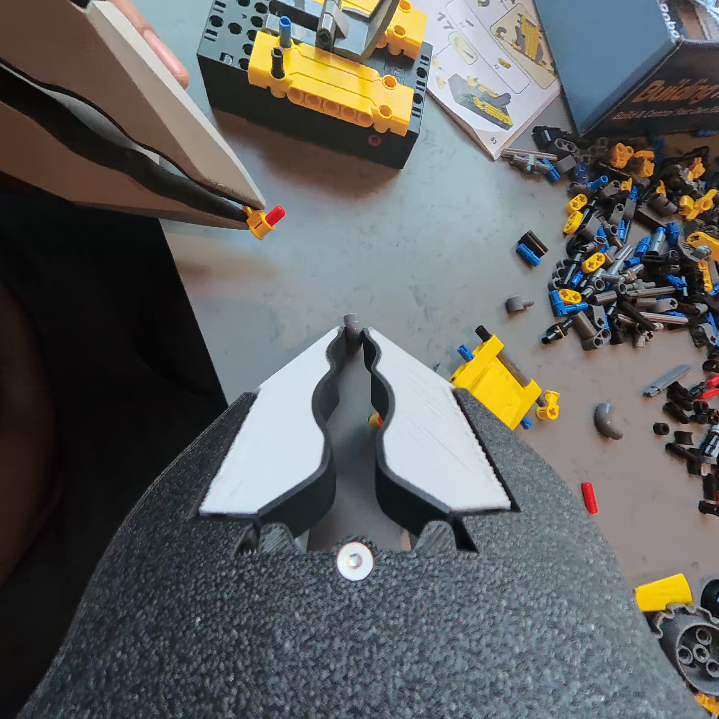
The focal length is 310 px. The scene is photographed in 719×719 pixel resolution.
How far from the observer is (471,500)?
6.5 centimetres

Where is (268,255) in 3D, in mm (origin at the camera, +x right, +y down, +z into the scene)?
(-46, -52, 155)

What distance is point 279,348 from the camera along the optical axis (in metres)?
0.149

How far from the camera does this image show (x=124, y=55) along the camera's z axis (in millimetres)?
89

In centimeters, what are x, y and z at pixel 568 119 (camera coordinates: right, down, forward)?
(14.4, -16.5, 21.6)

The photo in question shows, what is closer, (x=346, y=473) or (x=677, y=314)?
(x=346, y=473)

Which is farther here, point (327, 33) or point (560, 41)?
point (560, 41)

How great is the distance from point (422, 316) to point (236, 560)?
0.141 meters

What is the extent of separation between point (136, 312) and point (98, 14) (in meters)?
0.195

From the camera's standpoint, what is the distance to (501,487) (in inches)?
2.68

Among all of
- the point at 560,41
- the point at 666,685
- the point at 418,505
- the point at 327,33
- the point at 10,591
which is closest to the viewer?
the point at 666,685

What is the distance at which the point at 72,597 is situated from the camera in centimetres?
18.1

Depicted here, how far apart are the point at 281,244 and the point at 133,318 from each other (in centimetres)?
15.8

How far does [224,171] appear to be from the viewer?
0.116 meters

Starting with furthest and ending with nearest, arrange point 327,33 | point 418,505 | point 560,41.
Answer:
point 560,41
point 327,33
point 418,505

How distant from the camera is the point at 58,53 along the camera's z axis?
0.086m

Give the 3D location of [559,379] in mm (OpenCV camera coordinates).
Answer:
(117, 12, 182)

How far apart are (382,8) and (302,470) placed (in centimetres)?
19.1

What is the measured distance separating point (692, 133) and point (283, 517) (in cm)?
38.5

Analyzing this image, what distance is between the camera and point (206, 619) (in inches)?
1.74

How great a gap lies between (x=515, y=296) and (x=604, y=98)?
14.0 centimetres

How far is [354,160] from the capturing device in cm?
17.4
